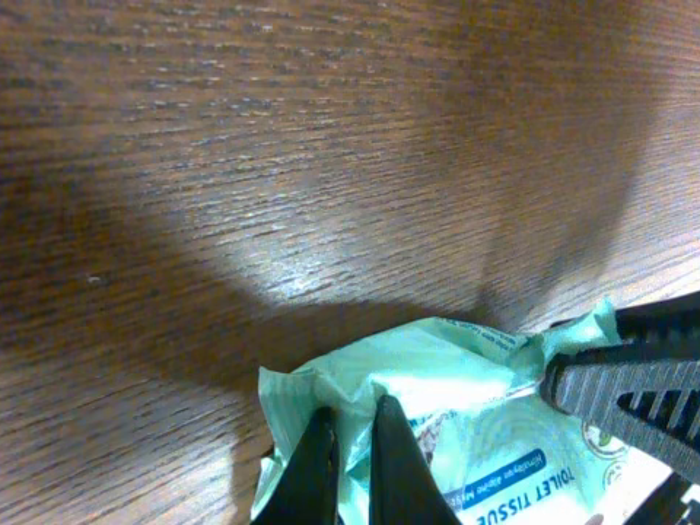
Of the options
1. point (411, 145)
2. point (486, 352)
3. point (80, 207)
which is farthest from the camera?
point (486, 352)

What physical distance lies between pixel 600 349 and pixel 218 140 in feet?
0.378

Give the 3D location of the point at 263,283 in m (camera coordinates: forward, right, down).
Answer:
(0.083, -0.015, 0.004)

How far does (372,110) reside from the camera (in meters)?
0.083

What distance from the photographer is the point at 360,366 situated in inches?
3.81

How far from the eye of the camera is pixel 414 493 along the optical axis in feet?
0.209

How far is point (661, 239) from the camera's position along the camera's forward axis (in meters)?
0.202

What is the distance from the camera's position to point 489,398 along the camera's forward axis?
11.6 cm

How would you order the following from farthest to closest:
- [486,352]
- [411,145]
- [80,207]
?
[486,352]
[411,145]
[80,207]

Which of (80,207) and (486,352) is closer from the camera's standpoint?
(80,207)

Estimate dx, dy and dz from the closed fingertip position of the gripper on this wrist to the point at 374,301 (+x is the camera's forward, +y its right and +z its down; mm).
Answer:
(8, 8, -26)

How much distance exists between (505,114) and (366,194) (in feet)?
0.135

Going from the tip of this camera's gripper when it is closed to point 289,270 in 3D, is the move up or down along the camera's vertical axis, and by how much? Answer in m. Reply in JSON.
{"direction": "up", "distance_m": 0.032}

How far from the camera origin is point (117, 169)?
6.1cm

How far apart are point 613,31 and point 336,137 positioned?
3.49 inches

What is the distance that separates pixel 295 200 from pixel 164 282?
0.082 ft

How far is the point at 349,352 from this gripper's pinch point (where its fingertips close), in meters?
0.016

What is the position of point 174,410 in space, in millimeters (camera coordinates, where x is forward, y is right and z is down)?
(81, -31, 26)

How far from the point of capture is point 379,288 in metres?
0.102

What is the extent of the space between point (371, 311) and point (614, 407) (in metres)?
0.074

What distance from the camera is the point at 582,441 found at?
0.131 meters

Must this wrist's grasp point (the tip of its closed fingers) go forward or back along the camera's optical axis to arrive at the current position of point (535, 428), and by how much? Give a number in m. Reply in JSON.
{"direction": "forward", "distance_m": 0.029}

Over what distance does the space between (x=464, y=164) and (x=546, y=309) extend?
0.077 metres

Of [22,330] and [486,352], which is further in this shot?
[486,352]

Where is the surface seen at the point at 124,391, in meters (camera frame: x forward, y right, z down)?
(0.074, -0.036, 0.020)

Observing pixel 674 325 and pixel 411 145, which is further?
pixel 674 325

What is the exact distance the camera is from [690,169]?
192mm
